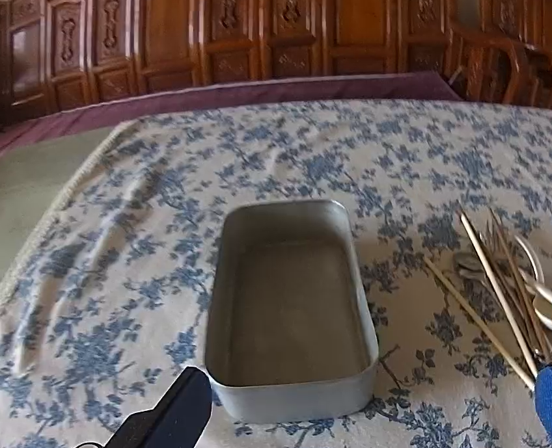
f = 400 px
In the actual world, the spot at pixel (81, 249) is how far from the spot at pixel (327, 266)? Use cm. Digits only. 31.8
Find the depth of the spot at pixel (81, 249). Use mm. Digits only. 478
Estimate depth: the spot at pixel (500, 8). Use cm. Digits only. 118.8
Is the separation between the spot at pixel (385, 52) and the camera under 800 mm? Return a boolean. false
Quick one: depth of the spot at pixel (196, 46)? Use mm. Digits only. 1374
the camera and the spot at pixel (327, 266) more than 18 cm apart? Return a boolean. true
